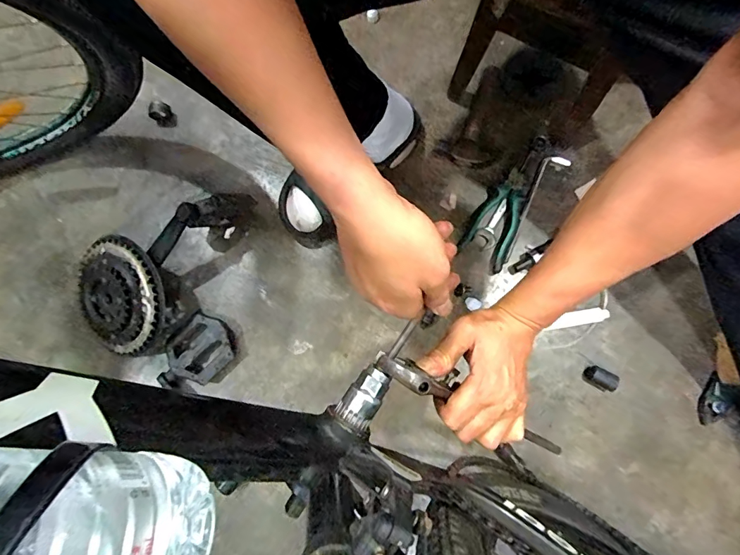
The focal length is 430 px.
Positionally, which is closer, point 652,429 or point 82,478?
point 82,478

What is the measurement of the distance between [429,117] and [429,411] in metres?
0.474

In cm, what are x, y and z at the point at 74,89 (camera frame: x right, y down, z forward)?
(-37.9, -24.1, 55.0)

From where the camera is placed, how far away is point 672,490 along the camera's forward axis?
0.623 meters

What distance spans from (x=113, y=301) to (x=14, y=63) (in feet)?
0.999

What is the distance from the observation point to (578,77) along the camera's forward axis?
28.40 inches

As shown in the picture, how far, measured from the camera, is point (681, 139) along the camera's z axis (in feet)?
0.967

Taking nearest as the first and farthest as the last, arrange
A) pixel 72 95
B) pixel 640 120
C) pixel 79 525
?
pixel 79 525 < pixel 72 95 < pixel 640 120

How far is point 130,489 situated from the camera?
0.159 m

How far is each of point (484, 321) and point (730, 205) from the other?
193 mm

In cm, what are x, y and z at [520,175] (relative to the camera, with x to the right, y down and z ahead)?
(24.1, -16.4, 68.6)

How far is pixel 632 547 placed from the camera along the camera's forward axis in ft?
1.758

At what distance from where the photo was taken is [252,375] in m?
0.652

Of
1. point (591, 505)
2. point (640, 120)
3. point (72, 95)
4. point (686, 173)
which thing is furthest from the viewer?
point (640, 120)

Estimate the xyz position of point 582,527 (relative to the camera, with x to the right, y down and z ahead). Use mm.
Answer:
(264, 311, 532)

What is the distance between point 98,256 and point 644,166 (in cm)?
66.5

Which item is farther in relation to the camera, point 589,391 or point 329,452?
point 589,391

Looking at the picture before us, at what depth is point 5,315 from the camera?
68.6 centimetres

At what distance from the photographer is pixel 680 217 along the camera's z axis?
30.7 cm

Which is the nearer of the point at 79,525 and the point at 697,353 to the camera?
the point at 79,525

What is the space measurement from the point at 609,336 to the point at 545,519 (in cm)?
28.6

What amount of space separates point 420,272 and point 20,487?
22.5 cm

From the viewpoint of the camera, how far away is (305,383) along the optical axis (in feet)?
2.131
